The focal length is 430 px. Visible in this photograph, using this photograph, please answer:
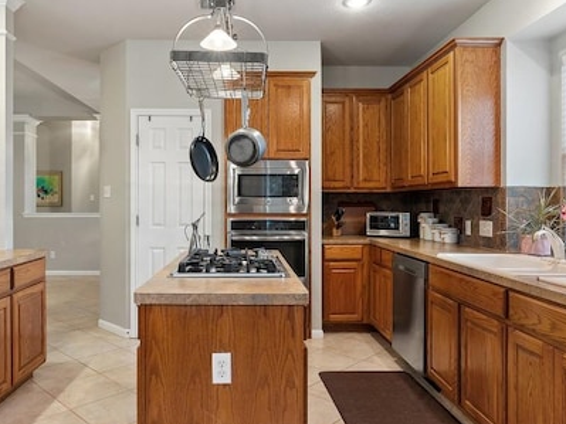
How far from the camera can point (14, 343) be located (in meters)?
2.52

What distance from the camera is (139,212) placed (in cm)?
382

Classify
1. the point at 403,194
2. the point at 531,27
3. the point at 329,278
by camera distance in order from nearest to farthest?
the point at 531,27 → the point at 329,278 → the point at 403,194

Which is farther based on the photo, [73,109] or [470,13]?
[73,109]

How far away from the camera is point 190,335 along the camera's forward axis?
1.59 metres

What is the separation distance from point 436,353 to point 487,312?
0.69 meters

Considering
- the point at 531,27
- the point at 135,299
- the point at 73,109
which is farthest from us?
the point at 73,109

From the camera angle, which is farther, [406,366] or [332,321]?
[332,321]

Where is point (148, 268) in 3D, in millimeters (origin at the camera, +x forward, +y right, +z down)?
(3853, -1233, 514)

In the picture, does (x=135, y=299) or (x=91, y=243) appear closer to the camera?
(x=135, y=299)

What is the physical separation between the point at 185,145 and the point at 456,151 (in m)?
2.22

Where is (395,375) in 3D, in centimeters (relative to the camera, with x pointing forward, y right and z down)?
(318, 78, 115)

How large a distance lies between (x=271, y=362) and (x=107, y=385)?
5.77 ft

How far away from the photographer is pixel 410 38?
13.0 ft

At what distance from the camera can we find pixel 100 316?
163 inches

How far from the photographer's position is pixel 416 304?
3022 millimetres

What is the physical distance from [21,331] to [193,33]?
2.70 metres

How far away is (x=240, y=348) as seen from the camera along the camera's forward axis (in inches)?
63.5

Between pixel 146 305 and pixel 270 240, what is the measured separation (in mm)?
2197

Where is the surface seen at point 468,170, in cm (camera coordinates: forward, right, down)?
(315, 128, -29)

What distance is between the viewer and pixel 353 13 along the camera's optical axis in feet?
11.0

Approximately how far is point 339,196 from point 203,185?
1542 mm

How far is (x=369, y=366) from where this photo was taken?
3315mm
